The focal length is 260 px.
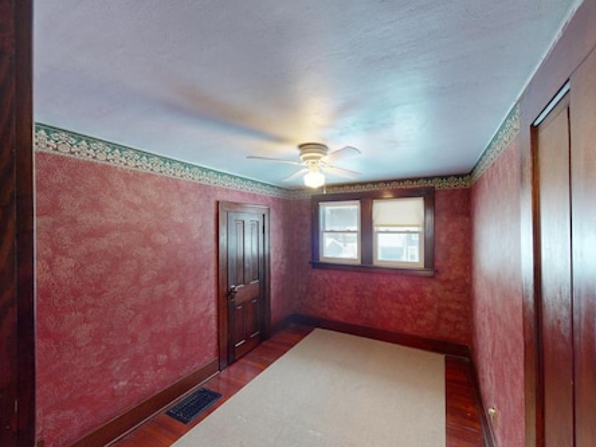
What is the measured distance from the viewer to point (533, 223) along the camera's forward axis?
25.1 inches

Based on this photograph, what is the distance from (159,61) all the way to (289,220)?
131 inches

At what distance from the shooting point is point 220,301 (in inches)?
129

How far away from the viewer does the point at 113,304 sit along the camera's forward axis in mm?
2381

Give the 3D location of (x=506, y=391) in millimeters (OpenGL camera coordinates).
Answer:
(1295, -1032, -1391)

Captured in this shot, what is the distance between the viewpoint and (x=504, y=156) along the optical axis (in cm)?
144

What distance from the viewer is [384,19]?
0.84 metres

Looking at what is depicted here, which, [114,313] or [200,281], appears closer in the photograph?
[114,313]

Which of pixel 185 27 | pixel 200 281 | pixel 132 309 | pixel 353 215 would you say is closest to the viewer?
pixel 185 27

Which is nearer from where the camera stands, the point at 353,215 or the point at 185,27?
the point at 185,27

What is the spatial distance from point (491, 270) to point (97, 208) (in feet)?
10.1

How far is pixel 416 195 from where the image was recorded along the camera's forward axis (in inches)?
129

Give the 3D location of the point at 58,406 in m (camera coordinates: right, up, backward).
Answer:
(-1.59, -1.26, -2.11)

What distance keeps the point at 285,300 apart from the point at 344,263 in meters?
1.12

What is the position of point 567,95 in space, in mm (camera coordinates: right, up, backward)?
(626, 296, -510)

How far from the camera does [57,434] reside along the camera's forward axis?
2.09 meters

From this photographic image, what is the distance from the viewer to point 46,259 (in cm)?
206

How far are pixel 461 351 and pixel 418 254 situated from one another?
130 cm

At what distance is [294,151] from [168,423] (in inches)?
101

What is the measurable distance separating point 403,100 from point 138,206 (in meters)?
2.32

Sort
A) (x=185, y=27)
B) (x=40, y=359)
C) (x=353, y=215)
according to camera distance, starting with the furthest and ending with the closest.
(x=353, y=215), (x=40, y=359), (x=185, y=27)

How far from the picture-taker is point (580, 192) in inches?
17.2

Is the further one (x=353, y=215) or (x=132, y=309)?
(x=353, y=215)
